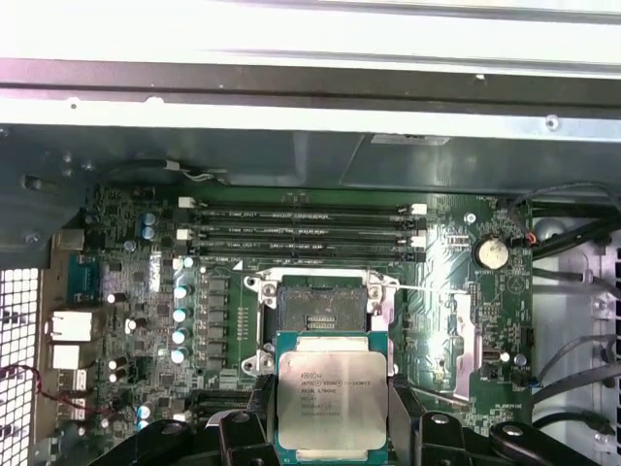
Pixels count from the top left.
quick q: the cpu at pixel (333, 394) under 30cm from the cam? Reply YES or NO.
YES.
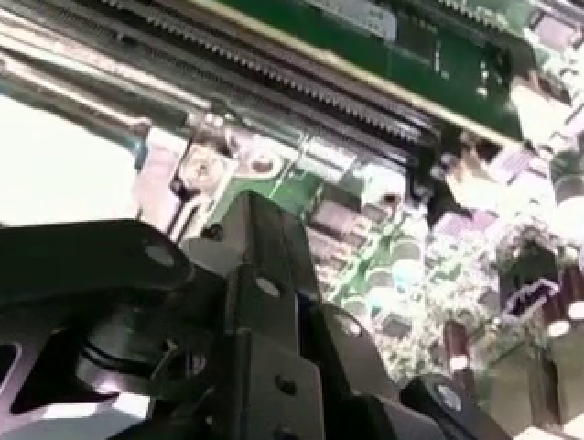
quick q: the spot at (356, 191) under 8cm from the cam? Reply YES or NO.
NO.
